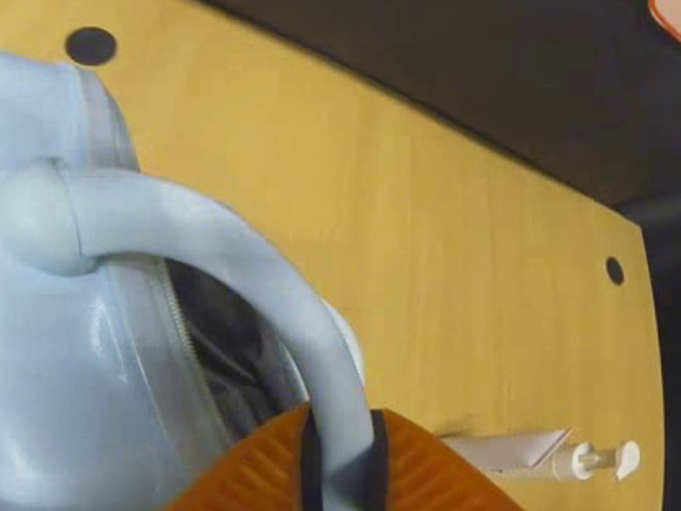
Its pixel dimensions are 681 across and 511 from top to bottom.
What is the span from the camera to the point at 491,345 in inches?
23.87

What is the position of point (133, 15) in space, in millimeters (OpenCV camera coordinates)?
(-232, -293, 490)

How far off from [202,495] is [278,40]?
61.1cm

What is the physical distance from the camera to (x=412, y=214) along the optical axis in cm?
61.4

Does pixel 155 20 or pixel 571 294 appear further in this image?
pixel 571 294

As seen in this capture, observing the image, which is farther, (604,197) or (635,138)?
(604,197)

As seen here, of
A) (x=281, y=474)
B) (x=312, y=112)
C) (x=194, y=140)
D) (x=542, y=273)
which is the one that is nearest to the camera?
(x=281, y=474)

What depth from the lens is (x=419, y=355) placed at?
0.54m

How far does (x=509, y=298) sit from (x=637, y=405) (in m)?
0.36

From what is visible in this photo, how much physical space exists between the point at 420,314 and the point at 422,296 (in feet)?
0.08

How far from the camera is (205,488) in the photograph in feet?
0.33

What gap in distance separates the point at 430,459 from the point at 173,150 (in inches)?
17.19

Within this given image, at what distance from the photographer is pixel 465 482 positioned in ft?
0.34

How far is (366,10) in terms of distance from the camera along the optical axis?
508 millimetres

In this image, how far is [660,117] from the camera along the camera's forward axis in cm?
61.1

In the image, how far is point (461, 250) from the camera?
2.091 ft

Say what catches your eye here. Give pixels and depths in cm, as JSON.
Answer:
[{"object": "pump bottle", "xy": [581, 454], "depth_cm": 42.9}]

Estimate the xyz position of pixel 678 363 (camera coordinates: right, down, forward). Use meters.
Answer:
(0.637, 0.253, 0.835)
